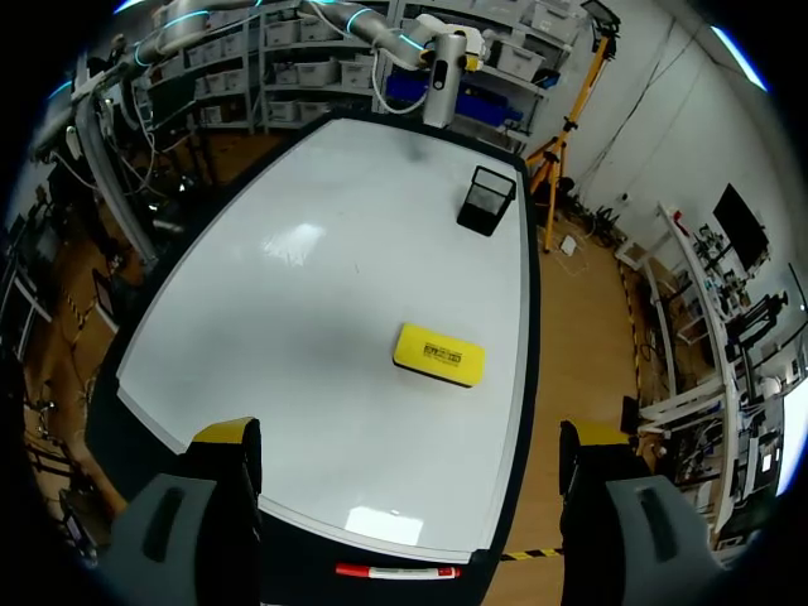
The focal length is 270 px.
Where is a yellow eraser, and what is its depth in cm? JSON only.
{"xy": [447, 359], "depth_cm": 30.8}
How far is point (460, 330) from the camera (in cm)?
36.1
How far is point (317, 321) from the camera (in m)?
0.330
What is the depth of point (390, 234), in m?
0.428
